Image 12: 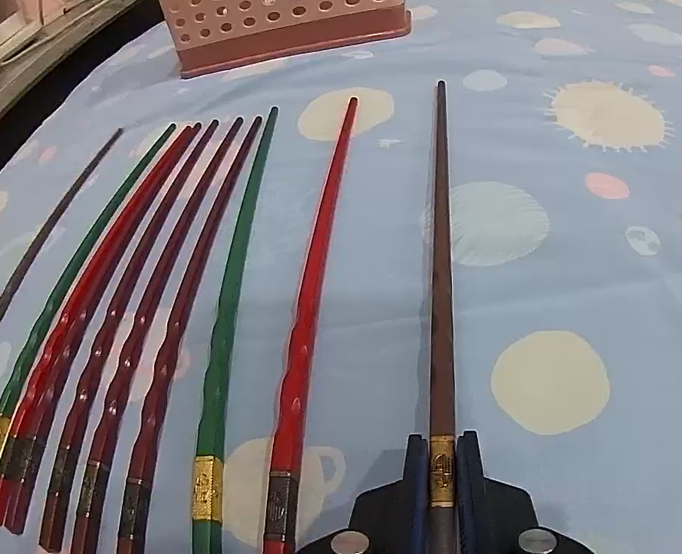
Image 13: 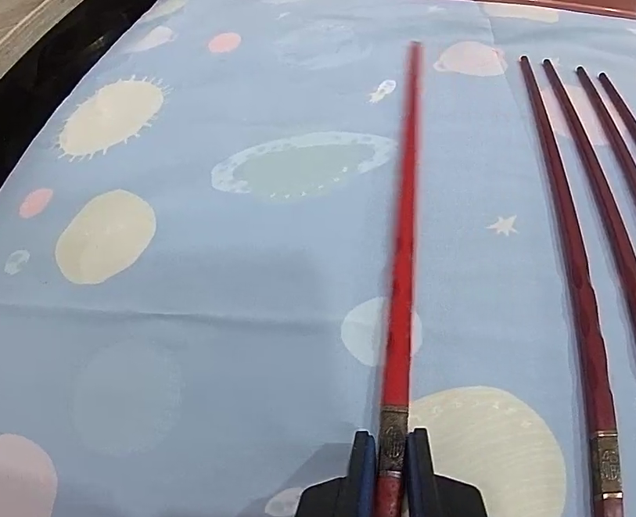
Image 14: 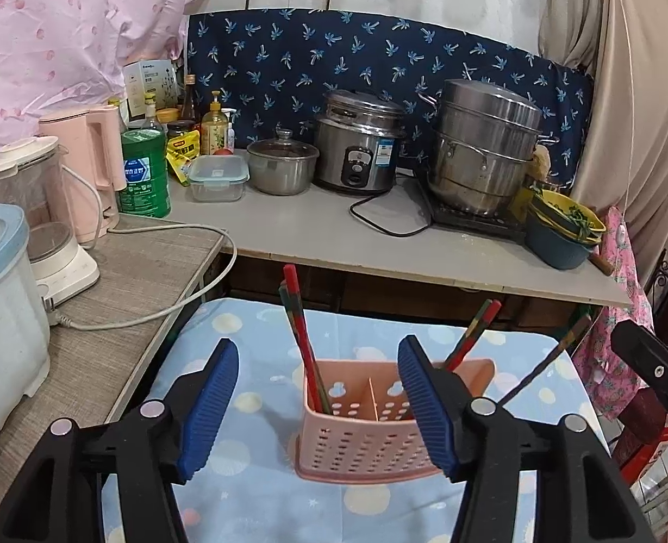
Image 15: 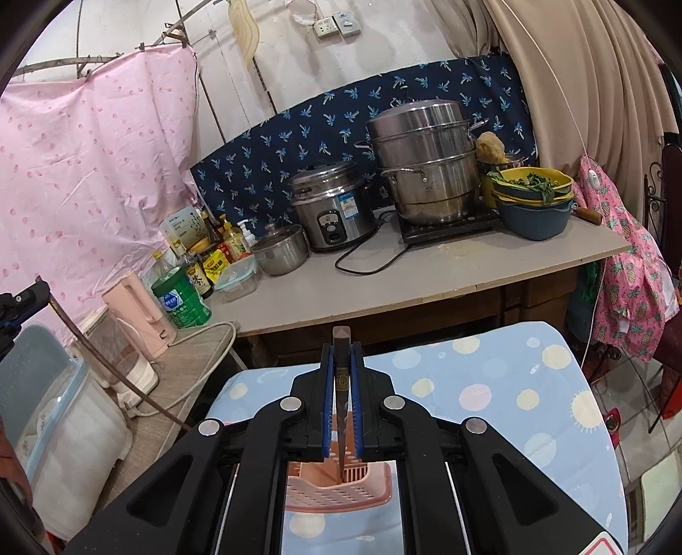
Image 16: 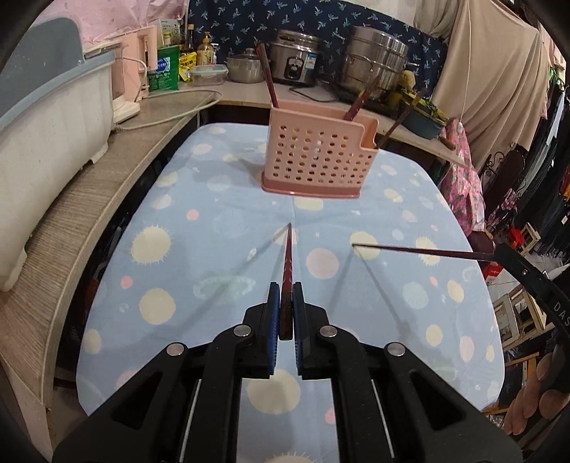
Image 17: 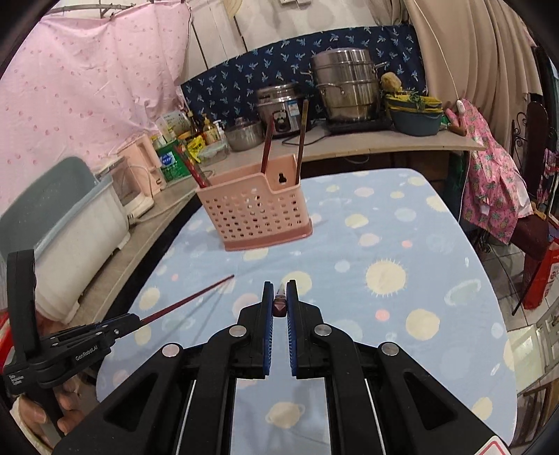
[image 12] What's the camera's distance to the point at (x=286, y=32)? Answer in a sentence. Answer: The z-distance from the camera to the point at (x=286, y=32) is 0.317 metres.
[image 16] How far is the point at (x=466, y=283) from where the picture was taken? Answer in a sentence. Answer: The z-distance from the camera to the point at (x=466, y=283) is 0.304 metres.
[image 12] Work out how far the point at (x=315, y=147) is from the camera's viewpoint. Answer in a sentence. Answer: From where the picture was taken, the point at (x=315, y=147) is about 0.231 metres away.
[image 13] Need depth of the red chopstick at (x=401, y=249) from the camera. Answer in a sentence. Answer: The red chopstick at (x=401, y=249) has a depth from the camera of 0.161 metres.
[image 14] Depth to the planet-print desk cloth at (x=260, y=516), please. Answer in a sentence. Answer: By my estimate, the planet-print desk cloth at (x=260, y=516) is 0.272 metres from the camera.
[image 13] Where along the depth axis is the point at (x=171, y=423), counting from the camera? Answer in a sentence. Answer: The camera sees the point at (x=171, y=423) at a depth of 0.134 metres.
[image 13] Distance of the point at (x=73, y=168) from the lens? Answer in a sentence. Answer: The distance between the lens and the point at (x=73, y=168) is 0.217 metres.
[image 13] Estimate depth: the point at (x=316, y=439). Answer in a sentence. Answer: The estimated depth of the point at (x=316, y=439) from the camera is 0.126 metres.
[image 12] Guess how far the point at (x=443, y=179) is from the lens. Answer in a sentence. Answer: In camera coordinates, the point at (x=443, y=179) has a depth of 0.193 metres.
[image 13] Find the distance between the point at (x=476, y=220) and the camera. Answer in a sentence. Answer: Seen from the camera, the point at (x=476, y=220) lies at a depth of 0.165 metres.
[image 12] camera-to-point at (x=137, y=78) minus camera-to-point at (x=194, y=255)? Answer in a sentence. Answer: Relative to the camera, the point at (x=137, y=78) is deeper than the point at (x=194, y=255) by 0.200 metres.
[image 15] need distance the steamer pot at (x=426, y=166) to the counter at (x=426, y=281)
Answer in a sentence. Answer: Going straight from the steamer pot at (x=426, y=166) to the counter at (x=426, y=281) covers 0.275 metres.
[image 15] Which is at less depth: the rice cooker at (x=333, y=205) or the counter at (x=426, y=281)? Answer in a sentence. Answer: Of the rice cooker at (x=333, y=205) and the counter at (x=426, y=281), the one in front from the camera's view is the counter.
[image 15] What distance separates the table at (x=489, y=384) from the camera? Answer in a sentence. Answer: The estimated depth of the table at (x=489, y=384) from the camera is 0.323 metres.
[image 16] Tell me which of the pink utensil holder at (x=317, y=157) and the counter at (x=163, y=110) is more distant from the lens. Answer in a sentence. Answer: Comparing the pink utensil holder at (x=317, y=157) with the counter at (x=163, y=110), the object at greater depth is the counter.
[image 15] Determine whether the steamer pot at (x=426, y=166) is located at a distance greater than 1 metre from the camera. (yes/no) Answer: no
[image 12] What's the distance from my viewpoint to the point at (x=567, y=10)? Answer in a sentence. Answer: Along the camera's viewing axis, the point at (x=567, y=10) is 0.317 metres out.
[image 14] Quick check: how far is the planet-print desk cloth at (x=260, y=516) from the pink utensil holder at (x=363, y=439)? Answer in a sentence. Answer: The segment joining the planet-print desk cloth at (x=260, y=516) and the pink utensil holder at (x=363, y=439) has a length of 0.149 metres.
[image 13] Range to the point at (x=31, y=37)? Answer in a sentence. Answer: The estimated depth of the point at (x=31, y=37) from the camera is 0.222 metres.
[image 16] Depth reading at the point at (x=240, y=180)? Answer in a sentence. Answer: Along the camera's viewing axis, the point at (x=240, y=180) is 0.377 metres out.
